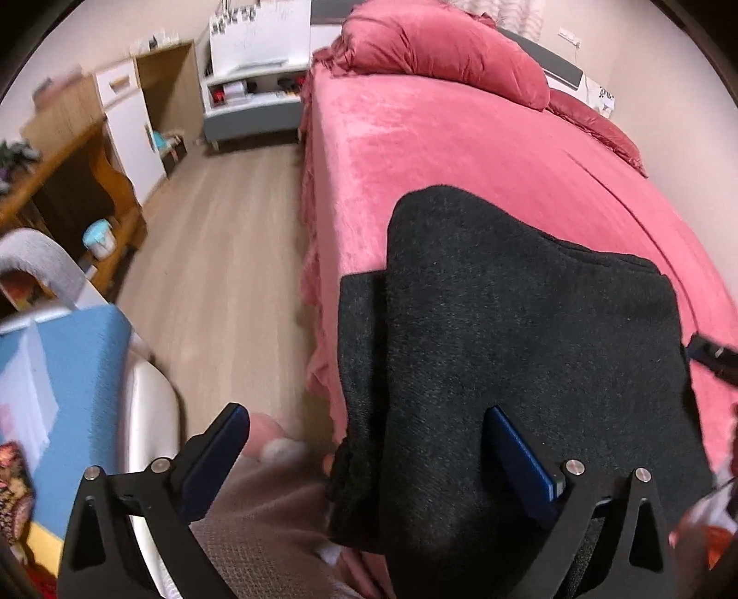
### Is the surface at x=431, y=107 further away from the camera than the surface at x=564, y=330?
yes

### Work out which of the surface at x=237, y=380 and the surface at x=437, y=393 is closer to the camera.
the surface at x=437, y=393

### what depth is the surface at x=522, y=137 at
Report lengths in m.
0.433 meters

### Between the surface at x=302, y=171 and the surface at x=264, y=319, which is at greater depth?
the surface at x=302, y=171

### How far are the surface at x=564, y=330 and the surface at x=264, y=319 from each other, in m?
0.698 meters

